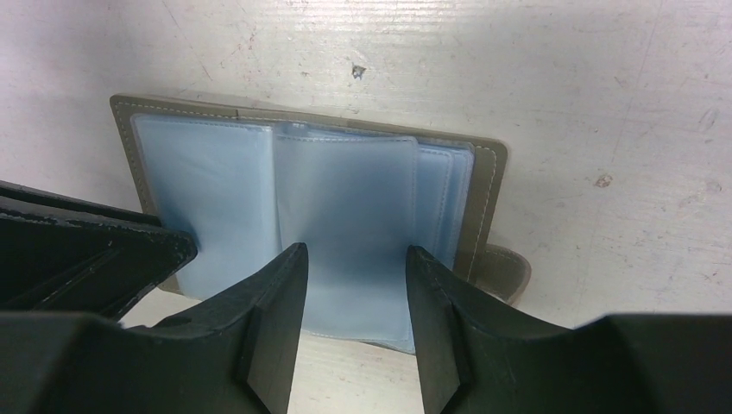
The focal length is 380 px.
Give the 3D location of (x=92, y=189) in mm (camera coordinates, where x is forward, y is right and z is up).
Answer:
(189, -138, 9)

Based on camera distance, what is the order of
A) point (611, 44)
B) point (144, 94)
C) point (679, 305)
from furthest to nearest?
point (144, 94)
point (679, 305)
point (611, 44)

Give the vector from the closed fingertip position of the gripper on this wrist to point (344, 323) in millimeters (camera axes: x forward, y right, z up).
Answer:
(21, -5, -35)

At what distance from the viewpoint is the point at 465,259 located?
0.499 ft

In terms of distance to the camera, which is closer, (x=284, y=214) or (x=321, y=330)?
(x=284, y=214)

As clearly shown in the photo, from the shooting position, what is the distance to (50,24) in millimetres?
157

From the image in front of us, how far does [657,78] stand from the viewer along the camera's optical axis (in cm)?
11.4

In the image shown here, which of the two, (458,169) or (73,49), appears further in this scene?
(73,49)

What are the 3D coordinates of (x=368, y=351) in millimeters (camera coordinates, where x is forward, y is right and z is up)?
(187, 3, -73)

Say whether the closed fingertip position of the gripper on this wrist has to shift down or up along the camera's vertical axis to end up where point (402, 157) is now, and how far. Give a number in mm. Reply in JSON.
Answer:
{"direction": "up", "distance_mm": 36}

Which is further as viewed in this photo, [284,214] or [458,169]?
[284,214]

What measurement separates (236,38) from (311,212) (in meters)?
0.07

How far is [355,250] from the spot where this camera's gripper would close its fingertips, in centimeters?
0.5

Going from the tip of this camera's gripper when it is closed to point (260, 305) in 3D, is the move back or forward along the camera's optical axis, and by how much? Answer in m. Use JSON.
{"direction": "back", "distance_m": 0.066}

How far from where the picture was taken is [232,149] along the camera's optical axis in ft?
0.49

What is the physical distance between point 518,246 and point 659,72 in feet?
0.24

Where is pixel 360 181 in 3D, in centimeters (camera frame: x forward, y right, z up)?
(14.1, -0.1, 0.9)

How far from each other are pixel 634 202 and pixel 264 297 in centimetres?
12.7

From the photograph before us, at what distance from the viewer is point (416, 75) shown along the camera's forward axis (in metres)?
0.13

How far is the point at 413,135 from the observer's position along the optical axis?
0.452 ft

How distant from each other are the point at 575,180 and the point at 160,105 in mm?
167

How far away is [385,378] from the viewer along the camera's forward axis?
19.1cm

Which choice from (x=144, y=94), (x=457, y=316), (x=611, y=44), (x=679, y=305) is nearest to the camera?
(x=457, y=316)

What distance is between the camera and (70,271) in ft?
0.43

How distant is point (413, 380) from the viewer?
18.7 centimetres

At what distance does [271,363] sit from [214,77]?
0.11 meters

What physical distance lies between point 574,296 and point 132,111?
0.665 feet
